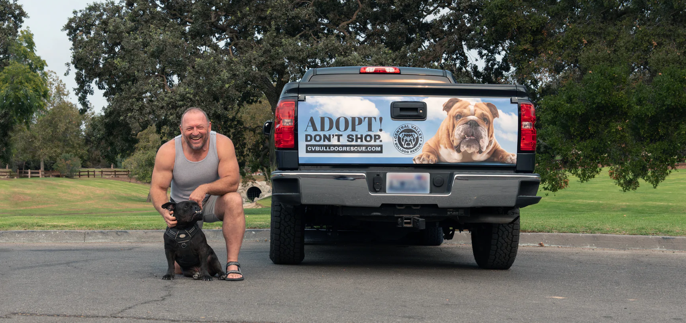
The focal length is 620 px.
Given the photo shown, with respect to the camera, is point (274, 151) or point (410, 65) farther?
point (410, 65)

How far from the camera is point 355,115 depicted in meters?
5.41

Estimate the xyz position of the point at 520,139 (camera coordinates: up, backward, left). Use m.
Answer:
(0.19, -5.42, -1.54)

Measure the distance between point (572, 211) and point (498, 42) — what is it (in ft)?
21.1

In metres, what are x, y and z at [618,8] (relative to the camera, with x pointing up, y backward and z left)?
(4.69, -19.16, -8.45)

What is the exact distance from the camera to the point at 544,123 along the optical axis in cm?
1688

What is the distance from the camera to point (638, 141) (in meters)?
16.2

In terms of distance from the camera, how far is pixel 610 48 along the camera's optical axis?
58.4 ft

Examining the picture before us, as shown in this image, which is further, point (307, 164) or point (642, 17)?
point (642, 17)

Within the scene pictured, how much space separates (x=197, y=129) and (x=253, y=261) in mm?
2006

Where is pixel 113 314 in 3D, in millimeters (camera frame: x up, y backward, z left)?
(-953, -3889, 1428)

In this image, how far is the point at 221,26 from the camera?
21.3 m

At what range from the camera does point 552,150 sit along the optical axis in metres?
16.7

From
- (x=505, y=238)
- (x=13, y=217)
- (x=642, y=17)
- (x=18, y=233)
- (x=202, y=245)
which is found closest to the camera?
(x=202, y=245)

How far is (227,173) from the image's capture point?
213 inches

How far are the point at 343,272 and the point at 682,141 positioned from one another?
12317mm

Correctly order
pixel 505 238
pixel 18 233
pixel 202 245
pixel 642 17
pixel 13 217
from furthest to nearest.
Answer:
pixel 642 17 > pixel 13 217 > pixel 18 233 > pixel 505 238 > pixel 202 245

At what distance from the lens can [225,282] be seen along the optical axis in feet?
17.1

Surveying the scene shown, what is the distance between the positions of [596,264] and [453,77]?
2640 millimetres

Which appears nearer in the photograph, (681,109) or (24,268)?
(24,268)

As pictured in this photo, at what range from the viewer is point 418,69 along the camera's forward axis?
290 inches

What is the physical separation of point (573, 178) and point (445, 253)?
43.4m

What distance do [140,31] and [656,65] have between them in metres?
15.7
